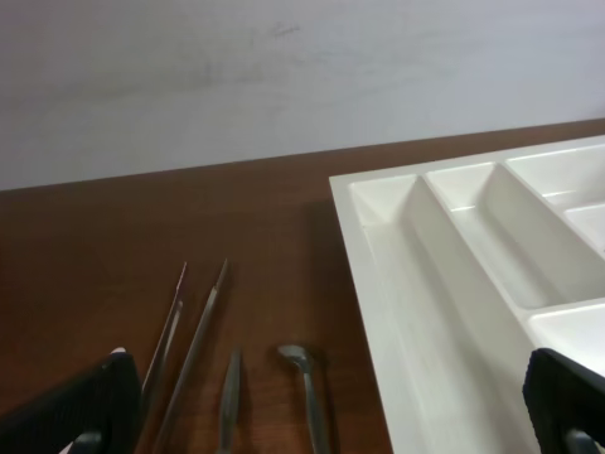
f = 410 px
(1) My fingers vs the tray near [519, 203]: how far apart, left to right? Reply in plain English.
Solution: The left-right offset of the tray near [519, 203] with respect to the end effector is 174mm right.
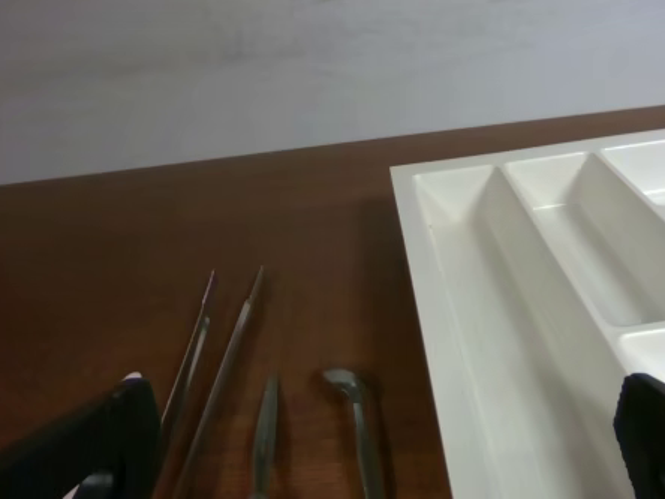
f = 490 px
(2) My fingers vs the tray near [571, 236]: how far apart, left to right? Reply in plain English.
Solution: The left-right offset of the tray near [571, 236] with respect to the end effector is 149mm right.
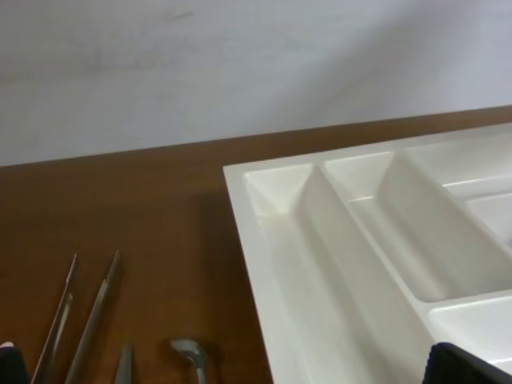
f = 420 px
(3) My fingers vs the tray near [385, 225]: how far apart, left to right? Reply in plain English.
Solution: The left-right offset of the tray near [385, 225] with respect to the end effector is 149mm right.
